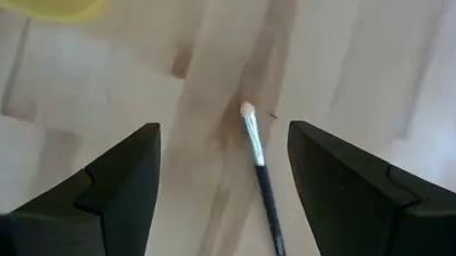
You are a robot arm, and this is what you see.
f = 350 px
Operator: Under 4 cm from my fingertips to the thin paintbrush at (261,167)? Write 1 for yes and 0 for no.
Robot: 0
